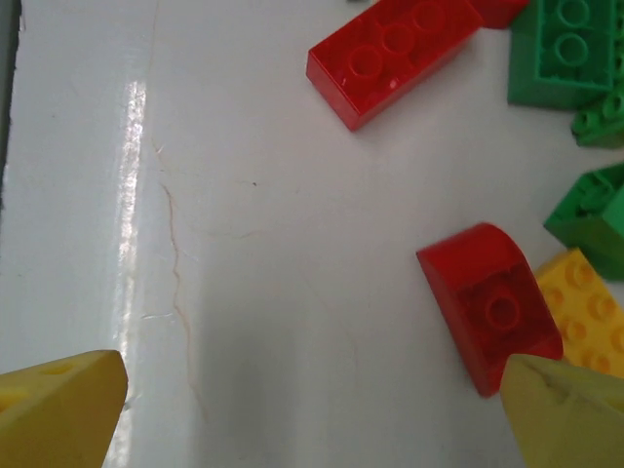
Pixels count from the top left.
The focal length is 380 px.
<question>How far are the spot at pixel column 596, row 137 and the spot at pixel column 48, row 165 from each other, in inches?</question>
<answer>9.0 in</answer>
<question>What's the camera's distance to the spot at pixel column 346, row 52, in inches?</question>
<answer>5.6 in</answer>
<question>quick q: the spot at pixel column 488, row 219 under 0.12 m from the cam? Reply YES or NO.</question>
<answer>NO</answer>
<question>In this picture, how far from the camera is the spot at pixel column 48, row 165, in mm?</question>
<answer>155 mm</answer>
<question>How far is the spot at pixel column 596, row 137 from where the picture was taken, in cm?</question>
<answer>16.0 cm</answer>
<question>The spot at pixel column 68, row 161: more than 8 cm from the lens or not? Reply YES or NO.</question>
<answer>YES</answer>
